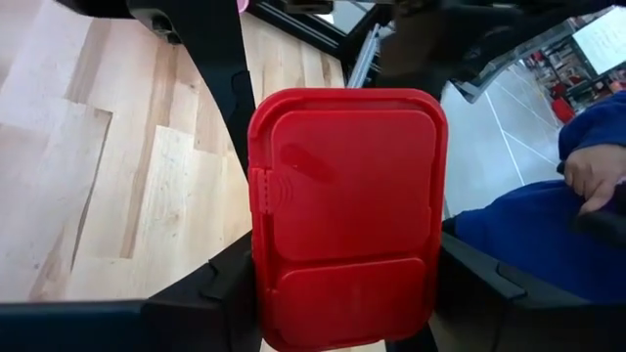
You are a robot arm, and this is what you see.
Operator: Checking: how far is the spot at (447, 316) from my camera right now?
A. 8.0 cm
B. 30.9 cm
C. 15.7 cm
D. 60.7 cm
Robot: A.
Operator: From where this photo was taken, how far away is the spot at (505, 160)?
A. 618.4 cm
B. 337.1 cm
C. 183.7 cm
D. 1134.4 cm
Robot: B.
Operator: Does the spot at (280, 72) lie beyond 92 cm of the camera?
A. No
B. Yes
Robot: A.
Operator: distance from camera to the spot at (524, 93)?
A. 491.2 cm
B. 746.1 cm
C. 323.4 cm
Robot: A.
Operator: Compute the depth of the spot at (241, 233) in camera coordinates.
A. 70.3 cm
B. 37.1 cm
Robot: B.
Operator: Figure out whether the spot at (39, 178) or the spot at (467, 110) is nearer the camera.
A. the spot at (39, 178)
B. the spot at (467, 110)
Robot: A.
